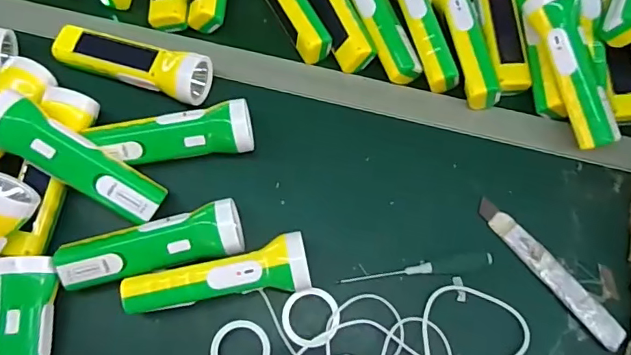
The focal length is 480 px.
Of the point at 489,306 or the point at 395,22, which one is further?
the point at 395,22

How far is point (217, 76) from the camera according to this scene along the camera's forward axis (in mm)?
540

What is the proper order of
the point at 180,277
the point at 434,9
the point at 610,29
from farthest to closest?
the point at 434,9
the point at 610,29
the point at 180,277

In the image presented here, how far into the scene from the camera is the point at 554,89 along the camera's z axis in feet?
1.68

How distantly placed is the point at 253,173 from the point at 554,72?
1.095 feet

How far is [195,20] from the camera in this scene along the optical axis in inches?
21.84

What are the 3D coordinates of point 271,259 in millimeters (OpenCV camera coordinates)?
(-40, 73, 434)

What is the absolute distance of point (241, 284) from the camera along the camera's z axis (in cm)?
43.1

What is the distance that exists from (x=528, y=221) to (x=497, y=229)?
3.4cm

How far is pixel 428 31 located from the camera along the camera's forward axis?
535 mm

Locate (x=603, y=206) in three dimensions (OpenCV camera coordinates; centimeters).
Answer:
(29.6, 3.0, 49.7)

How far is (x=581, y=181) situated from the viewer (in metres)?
0.51

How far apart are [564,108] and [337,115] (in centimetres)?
23.7

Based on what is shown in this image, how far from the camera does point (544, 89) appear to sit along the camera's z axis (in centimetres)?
52.0

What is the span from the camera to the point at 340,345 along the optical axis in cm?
44.9

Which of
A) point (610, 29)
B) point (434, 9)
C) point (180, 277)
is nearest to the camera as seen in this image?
point (180, 277)

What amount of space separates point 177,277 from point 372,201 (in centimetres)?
20.7

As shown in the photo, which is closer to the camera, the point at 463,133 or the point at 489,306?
the point at 489,306

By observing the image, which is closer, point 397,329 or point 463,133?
point 397,329

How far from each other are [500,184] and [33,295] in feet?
1.52

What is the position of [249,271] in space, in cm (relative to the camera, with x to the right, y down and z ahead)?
(-5.9, 8.4, 43.2)

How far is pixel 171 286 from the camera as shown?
0.43 metres
